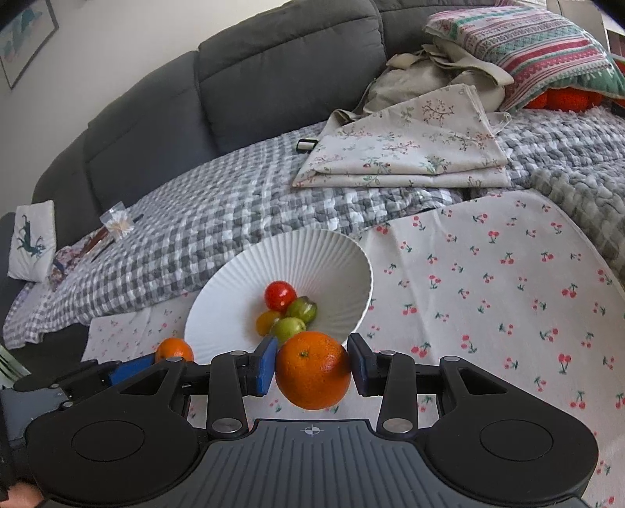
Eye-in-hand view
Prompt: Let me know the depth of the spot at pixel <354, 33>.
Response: about 59.2 centimeters

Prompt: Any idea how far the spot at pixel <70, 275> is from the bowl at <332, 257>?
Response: about 83.0 centimeters

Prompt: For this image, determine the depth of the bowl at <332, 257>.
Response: about 32.2 centimeters

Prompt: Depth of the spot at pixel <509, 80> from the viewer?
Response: about 31.3 centimeters

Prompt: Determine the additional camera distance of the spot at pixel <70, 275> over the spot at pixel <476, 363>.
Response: about 45.7 centimeters

